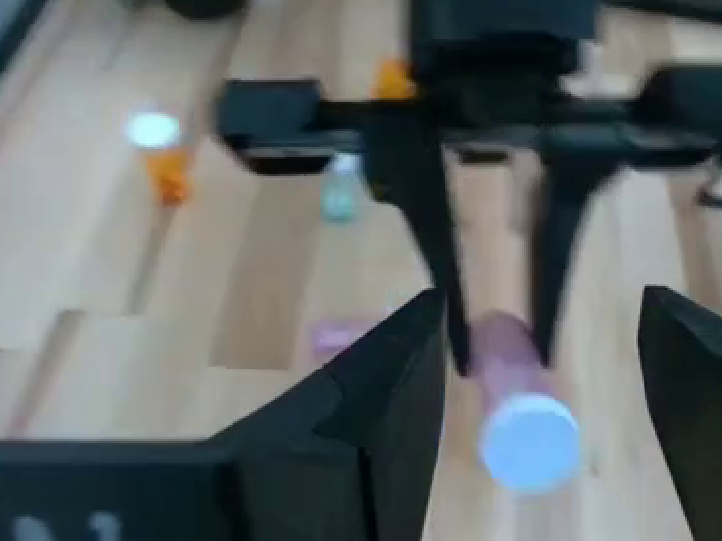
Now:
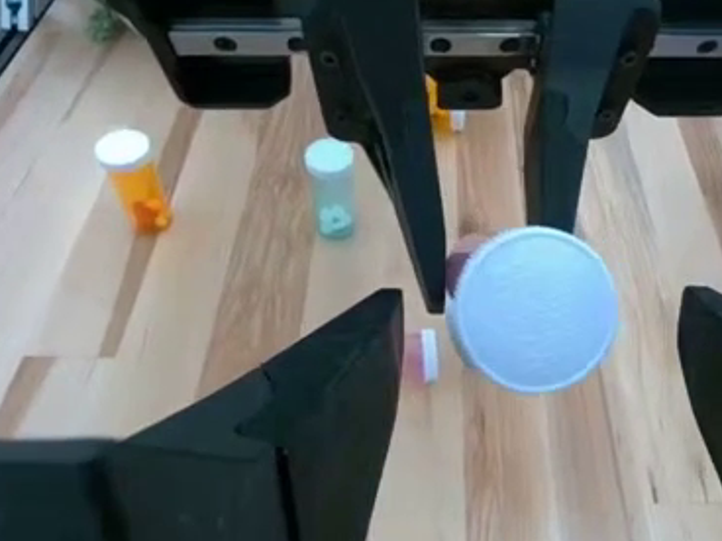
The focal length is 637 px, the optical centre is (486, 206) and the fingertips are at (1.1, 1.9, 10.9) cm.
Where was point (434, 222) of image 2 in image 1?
[454, 289]
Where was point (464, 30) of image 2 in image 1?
[481, 139]
